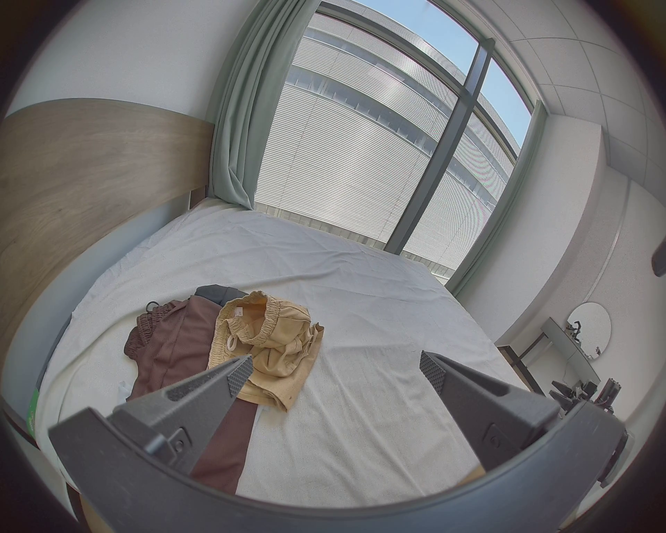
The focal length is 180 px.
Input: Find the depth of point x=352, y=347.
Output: I'd say 21 inches.
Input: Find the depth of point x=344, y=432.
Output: I'd say 12 inches.
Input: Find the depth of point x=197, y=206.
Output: I'd say 33 inches.
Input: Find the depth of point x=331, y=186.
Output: I'd say 50 inches.
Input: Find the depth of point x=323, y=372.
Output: I'd say 17 inches.
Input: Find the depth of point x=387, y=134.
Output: I'd say 45 inches.
